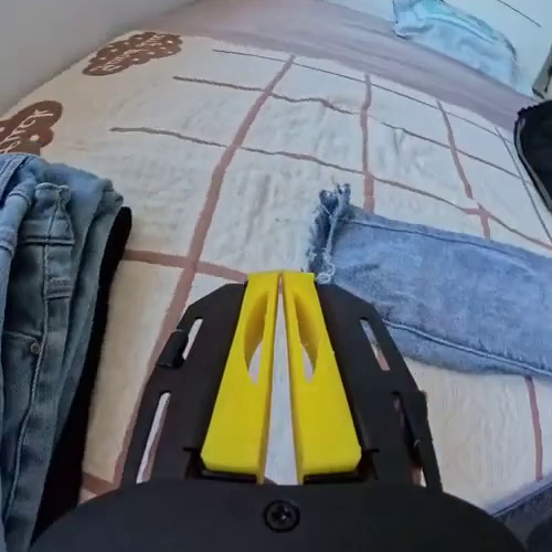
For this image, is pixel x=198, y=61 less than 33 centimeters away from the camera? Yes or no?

No.

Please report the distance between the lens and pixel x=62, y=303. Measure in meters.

0.174 meters.

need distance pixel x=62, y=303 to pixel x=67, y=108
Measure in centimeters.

42.2 centimeters.

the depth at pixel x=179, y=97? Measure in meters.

0.445 meters.

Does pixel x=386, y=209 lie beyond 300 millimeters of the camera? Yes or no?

Yes.

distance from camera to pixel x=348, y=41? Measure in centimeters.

83.4 centimeters.

